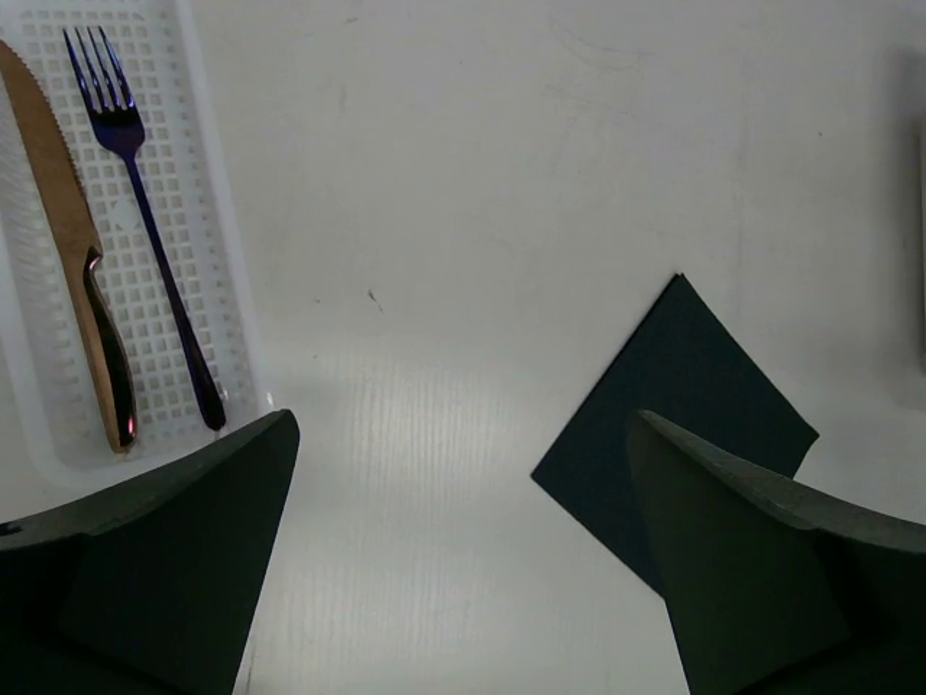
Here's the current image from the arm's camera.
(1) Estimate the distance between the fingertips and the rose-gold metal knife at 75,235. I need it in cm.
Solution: The rose-gold metal knife at 75,235 is 25.6cm away.
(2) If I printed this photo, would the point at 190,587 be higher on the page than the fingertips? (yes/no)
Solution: No.
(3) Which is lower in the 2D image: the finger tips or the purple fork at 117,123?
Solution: In the 2D image, the finger tips appear lower than the purple fork at 117,123.
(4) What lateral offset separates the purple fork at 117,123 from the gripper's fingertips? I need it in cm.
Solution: 18.4cm to the left.
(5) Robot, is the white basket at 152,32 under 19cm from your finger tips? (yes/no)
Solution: No
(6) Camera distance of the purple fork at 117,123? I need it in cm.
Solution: 29.9cm, roughly.
